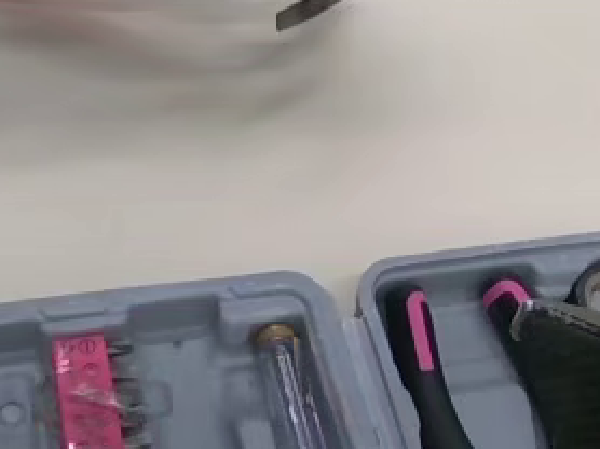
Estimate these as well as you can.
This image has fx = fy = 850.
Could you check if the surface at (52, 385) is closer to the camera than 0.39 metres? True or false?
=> true
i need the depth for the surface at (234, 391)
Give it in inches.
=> I'd say 9.8 inches.
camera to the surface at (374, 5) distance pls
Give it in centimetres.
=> The camera is 36.6 centimetres from the surface at (374, 5).
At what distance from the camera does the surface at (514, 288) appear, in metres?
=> That's 0.268 metres.
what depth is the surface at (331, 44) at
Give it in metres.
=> Looks like 0.349 metres.
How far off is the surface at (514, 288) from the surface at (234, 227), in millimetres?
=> The distance is about 92 millimetres.
